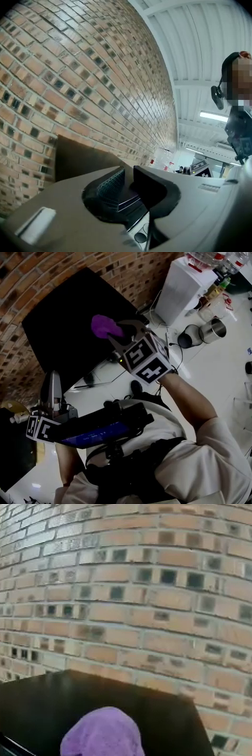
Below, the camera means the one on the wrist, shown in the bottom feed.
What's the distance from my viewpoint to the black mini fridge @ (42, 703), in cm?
About 22.3 centimeters from the camera.

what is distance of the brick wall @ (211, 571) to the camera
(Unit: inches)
16.8 inches.

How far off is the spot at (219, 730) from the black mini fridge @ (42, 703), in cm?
Roughly 47.4 centimeters in a straight line.

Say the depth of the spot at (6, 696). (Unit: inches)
Estimated at 8.5 inches.

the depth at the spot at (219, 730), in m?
The spot at (219, 730) sits about 0.372 meters away.

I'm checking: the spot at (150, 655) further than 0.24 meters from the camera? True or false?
true

